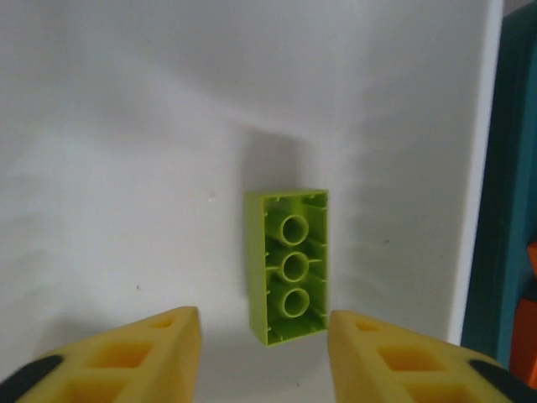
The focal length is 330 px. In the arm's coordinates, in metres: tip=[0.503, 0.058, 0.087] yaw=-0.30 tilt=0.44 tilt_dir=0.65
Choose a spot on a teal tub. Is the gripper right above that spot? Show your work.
Teal tub: at (512, 168)
Going straight down, the gripper lands at: (228, 262)
Offset right in the image ≈ 0.089 m
Offset up in the image ≈ 0.045 m
Image right, in the arm's axes = (cos(yaw), sin(yaw)) = (cos(-0.30), sin(-0.30)) = (0.955, -0.296)
Image up, in the arm's axes = (-sin(yaw), cos(yaw)) = (0.296, 0.955)
Move = offset right × image right + offset up × image up = 0.089 × (0.955, -0.296) + 0.045 × (0.296, 0.955) = (0.098, 0.017) m
New position = tip + move = (0.503, 0.058) + (0.098, 0.017) = (0.601, 0.075) m
Length of the move = √(0.098² + 0.017²) = 0.099 m
Lined up (within 0.02 m)? 0.099 ≥ 0.02, so no
